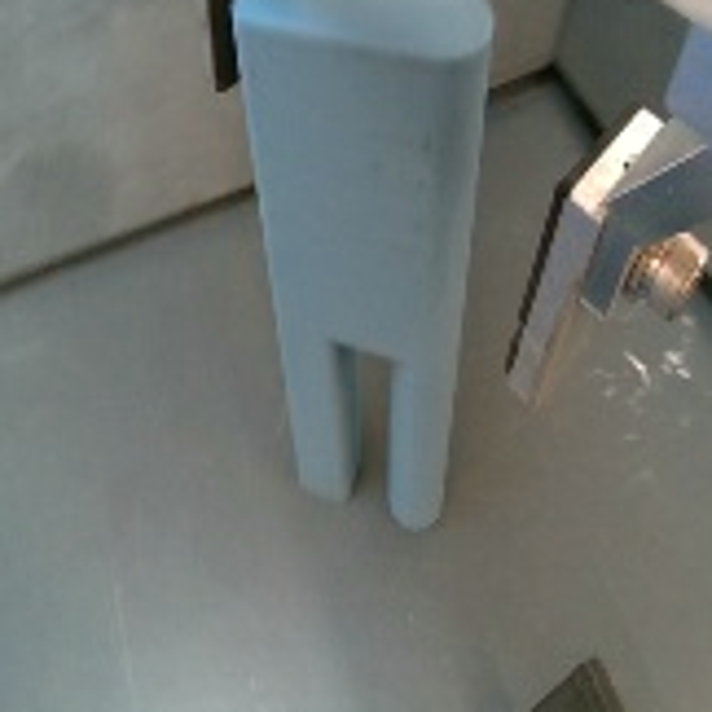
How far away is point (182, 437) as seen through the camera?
26.9cm

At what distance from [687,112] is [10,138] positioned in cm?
28.2

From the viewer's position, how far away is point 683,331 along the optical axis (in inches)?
11.12

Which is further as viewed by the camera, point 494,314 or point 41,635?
point 494,314

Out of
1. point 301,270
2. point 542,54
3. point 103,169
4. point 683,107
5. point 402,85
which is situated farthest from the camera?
point 542,54

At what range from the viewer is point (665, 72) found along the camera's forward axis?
299mm

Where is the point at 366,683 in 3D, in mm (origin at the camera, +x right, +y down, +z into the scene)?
(3, 79, 225)

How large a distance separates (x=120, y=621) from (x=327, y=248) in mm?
134

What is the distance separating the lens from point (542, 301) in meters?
0.12

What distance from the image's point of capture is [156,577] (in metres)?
0.24

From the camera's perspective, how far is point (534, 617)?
233 millimetres

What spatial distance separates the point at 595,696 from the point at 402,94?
0.13 meters

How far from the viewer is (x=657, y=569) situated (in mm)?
239

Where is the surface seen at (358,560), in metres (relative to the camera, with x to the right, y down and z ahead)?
(0.001, 0.054, 0.244)

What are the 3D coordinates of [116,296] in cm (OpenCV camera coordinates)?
(-10.7, -2.0, 30.2)

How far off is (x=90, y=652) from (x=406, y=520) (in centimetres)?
11.3

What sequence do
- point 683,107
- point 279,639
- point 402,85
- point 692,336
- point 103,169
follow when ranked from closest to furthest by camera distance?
point 683,107 → point 402,85 → point 279,639 → point 692,336 → point 103,169

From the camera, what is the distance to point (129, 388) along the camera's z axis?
280 mm

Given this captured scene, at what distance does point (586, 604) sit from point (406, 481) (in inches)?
2.70

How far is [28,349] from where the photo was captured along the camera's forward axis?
290 mm

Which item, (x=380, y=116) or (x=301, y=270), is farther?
(x=301, y=270)

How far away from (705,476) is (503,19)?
0.18 metres

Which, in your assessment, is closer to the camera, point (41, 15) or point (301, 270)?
point (301, 270)
